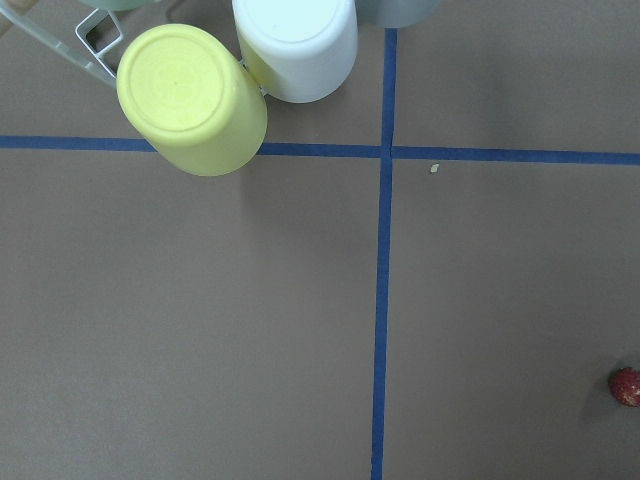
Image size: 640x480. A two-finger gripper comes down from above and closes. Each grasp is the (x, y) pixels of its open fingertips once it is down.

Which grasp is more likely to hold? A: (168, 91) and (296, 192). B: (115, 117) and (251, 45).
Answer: B

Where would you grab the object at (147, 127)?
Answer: [[146, 160], [249, 47]]

